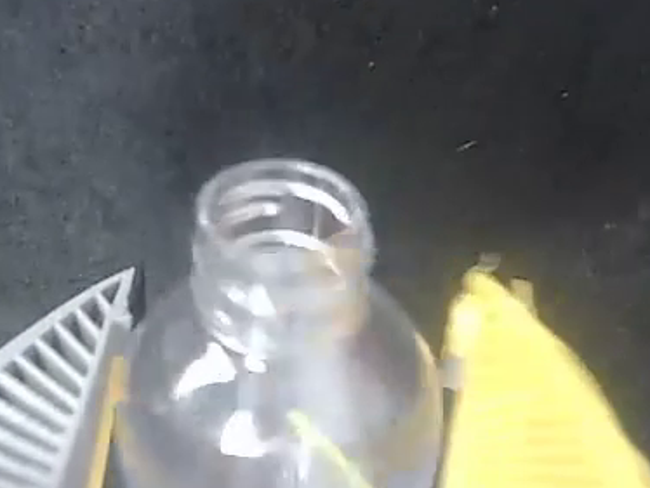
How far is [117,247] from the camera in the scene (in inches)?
5.62

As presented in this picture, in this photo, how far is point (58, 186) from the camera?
5.41 inches

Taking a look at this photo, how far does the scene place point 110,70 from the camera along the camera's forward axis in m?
0.128

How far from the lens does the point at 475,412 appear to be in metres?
0.102

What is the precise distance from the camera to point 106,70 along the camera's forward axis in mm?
128

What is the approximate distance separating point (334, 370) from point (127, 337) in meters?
0.031

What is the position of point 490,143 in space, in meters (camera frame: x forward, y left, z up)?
(0.135, -0.028, 0.017)

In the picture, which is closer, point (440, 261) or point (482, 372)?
point (482, 372)

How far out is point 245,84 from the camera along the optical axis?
12.9 centimetres

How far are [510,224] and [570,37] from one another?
33 mm

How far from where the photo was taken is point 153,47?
0.415 ft

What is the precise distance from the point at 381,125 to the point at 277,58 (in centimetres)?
2.1

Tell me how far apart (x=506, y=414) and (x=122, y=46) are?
0.081 metres

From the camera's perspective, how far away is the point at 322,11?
124mm

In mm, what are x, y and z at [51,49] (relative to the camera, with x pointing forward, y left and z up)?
(127, 46, 33)
